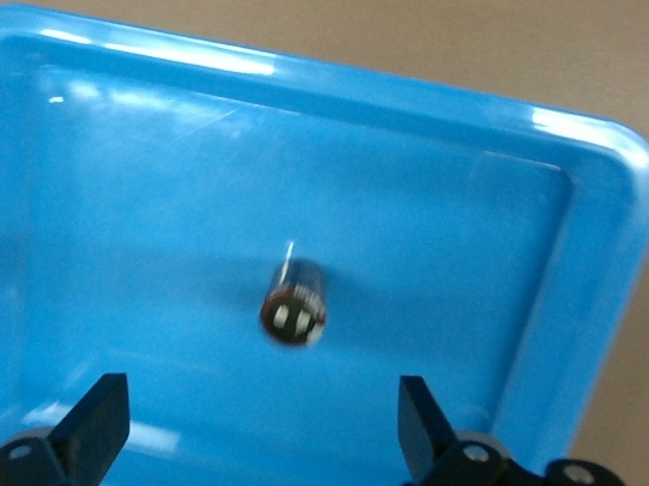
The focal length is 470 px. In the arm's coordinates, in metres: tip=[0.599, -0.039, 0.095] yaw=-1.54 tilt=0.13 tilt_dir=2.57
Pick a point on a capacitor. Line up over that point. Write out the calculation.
Capacitor: at (295, 303)
Going straight down, the gripper lands at: (275, 350)
Error right in the image ≈ 0.009 m
Error up in the image ≈ 0.022 m
Image right, in the arm's axes = (cos(yaw), sin(yaw)) = (cos(-1.54), sin(-1.54)) = (0.031, -1.000)
Image up, in the arm's axes = (-sin(yaw), cos(yaw)) = (1.000, 0.031)
Move = error right * image right + error up * image up = 0.009 * (0.031, -1.000) + 0.022 * (1.000, 0.031) = (0.022, -0.008) m
New position = tip + move = (0.599, -0.039) + (0.022, -0.008) = (0.621, -0.047) m
Length of the move = sqrt(0.022^2 + (-0.008)^2) = 0.023 m
Already lined up (within 0.02 m)? 0.023 >= 0.02, so no
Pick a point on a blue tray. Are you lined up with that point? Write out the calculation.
Blue tray: at (13, 234)
Going straight down, the gripper lands at: (275, 350)
Error right in the image ≈ -0.150 m
Error up in the image ≈ 0.043 m
Image right, in the arm's axes = (cos(yaw), sin(yaw)) = (cos(-1.54), sin(-1.54)) = (0.031, -1.000)
Image up, in the arm's axes = (-sin(yaw), cos(yaw)) = (1.000, 0.031)
Move = error right * image right + error up * image up = -0.150 * (0.031, -1.000) + 0.043 * (1.000, 0.031) = (0.038, 0.151) m
New position = tip + move = (0.599, -0.039) + (0.038, 0.151) = (0.637, 0.112) m
Length of the move = sqrt(0.038^2 + 0.151^2) = 0.156 m
Lined up (within 0.02 m)? 0.156 >= 0.02, so no
